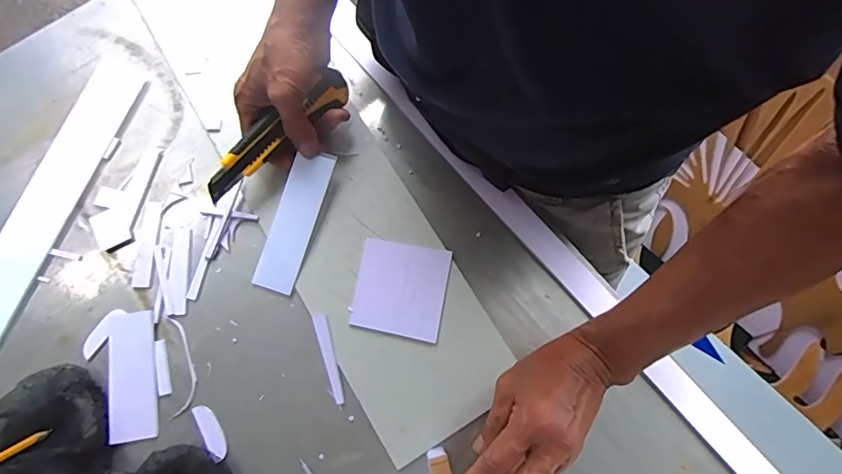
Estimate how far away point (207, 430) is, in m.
0.42
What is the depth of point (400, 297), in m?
0.45
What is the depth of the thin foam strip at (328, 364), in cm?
44.0
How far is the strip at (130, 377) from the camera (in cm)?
43.1
